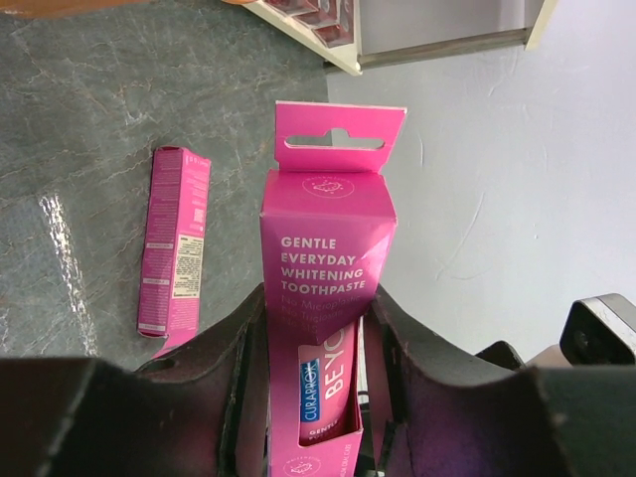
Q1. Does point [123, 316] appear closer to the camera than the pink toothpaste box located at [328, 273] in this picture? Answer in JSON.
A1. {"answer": false}

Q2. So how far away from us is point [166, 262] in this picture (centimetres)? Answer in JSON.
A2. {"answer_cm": 32.2}

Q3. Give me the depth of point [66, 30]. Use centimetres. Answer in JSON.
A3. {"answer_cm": 26.8}

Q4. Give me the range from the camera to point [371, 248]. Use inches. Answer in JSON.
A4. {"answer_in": 4.3}

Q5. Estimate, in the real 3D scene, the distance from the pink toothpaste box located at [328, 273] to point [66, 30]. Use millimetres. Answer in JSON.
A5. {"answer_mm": 285}

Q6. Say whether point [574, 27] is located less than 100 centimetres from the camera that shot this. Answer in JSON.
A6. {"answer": true}

